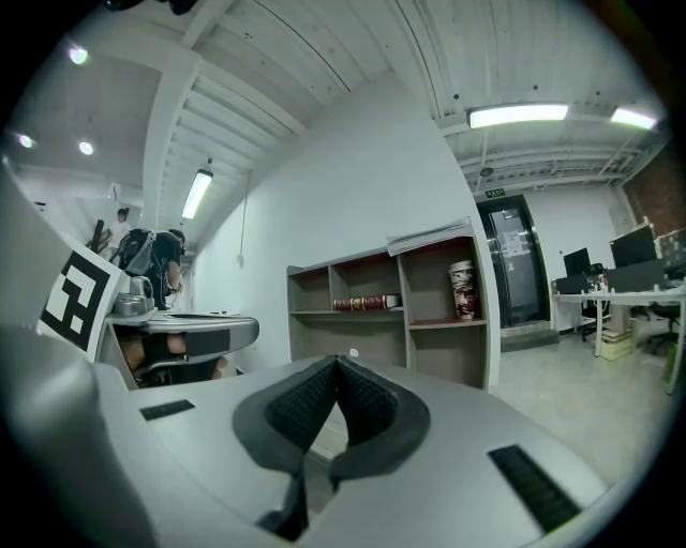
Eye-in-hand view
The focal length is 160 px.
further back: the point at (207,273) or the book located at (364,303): the point at (207,273)
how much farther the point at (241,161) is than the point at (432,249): 107.7 cm
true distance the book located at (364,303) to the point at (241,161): 235.0 cm
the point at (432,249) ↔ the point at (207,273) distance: 335.4 cm
